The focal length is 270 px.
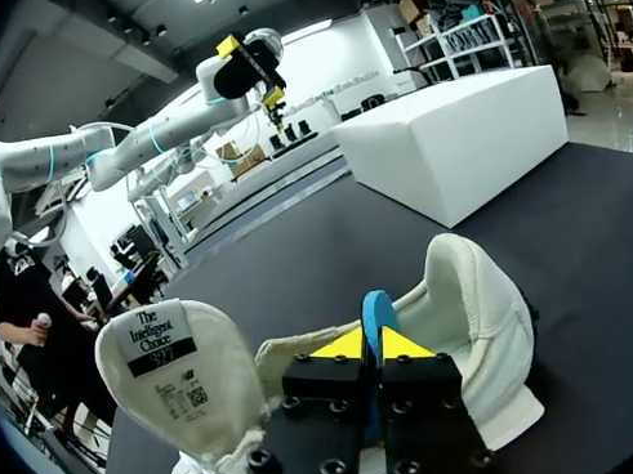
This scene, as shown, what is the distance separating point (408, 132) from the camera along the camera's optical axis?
0.257m

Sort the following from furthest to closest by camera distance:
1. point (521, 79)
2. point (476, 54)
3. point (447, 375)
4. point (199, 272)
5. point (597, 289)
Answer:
1. point (476, 54)
2. point (199, 272)
3. point (521, 79)
4. point (597, 289)
5. point (447, 375)

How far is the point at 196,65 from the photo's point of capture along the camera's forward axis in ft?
12.231

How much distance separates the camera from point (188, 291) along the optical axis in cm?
64.5

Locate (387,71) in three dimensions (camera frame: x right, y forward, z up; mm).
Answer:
(1137, 4092, 2985)

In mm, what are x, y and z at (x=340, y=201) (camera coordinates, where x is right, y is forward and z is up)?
(52, 579, 76)

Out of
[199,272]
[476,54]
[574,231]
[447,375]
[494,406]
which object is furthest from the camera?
[476,54]

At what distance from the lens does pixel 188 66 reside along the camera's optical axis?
370.8 centimetres

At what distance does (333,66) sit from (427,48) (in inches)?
67.60

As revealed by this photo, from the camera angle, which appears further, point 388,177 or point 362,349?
point 388,177

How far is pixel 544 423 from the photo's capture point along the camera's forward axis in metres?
0.088

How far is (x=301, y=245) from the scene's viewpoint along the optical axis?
0.494 m

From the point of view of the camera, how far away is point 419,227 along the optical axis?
0.338 meters

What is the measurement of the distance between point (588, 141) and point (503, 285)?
2.705 meters

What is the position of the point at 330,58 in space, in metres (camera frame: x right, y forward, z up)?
(0.096, 3.999, 3.097)

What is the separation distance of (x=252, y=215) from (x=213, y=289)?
572mm

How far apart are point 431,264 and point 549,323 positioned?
12.2 cm

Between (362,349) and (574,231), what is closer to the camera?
(362,349)

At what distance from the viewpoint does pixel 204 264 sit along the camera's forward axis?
76.8 cm

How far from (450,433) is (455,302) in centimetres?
9.0

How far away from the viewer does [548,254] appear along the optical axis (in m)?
0.181

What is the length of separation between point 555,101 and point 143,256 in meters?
2.480

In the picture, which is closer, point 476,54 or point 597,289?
point 597,289
